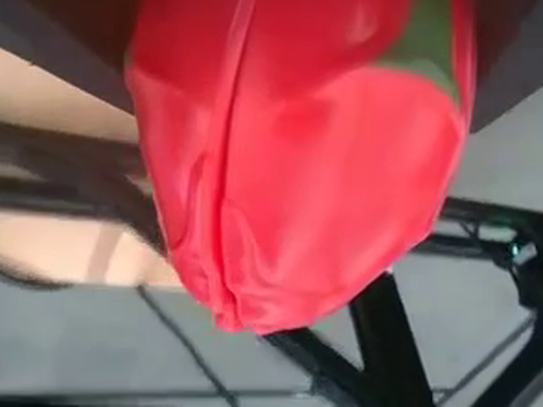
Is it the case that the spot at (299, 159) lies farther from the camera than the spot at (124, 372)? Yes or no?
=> No.
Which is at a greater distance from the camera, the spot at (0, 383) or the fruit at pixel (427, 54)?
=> The spot at (0, 383).
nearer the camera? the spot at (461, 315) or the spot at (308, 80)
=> The spot at (308, 80).
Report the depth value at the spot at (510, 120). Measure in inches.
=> 65.1 in.
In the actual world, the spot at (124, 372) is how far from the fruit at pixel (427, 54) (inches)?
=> 102.3 in.
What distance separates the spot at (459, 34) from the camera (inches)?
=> 2.9 in.
